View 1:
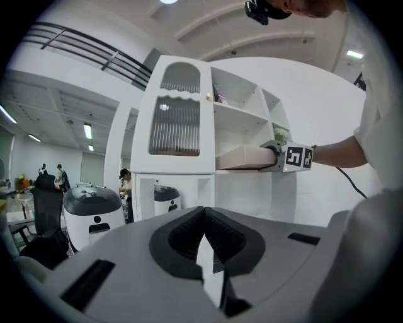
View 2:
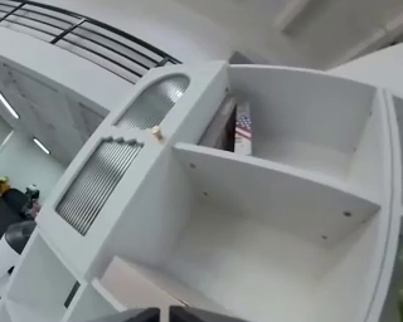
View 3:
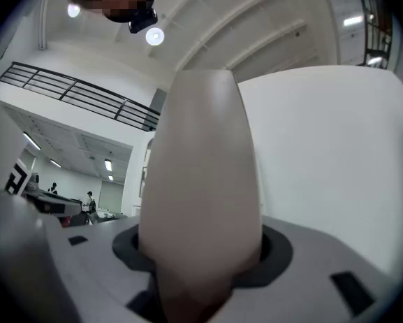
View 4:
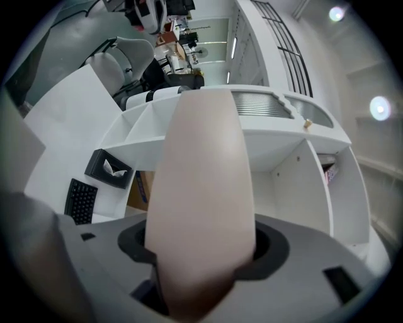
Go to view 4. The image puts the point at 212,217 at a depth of 5.2 centimeters.
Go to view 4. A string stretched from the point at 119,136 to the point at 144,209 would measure 80.2 centimeters.
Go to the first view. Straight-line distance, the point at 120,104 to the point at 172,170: 179.3 centimeters.
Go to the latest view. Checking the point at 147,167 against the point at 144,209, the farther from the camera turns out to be the point at 144,209.
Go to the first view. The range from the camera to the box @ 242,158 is 27.7 centimeters.
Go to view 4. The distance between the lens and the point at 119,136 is 45.2 centimeters.
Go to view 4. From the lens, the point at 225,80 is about 435.1 centimeters away.
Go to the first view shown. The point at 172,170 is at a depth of 30.9 centimeters.
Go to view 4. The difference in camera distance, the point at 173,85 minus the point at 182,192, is 130.3 centimeters.
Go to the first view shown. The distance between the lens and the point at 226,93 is 66.3 centimeters.
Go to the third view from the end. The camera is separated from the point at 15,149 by 431.8 centimeters.
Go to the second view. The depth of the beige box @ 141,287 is 22.8 centimeters.
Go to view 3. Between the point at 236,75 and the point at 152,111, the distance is 364.2 centimeters.
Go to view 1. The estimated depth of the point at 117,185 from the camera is 106.7 centimeters.
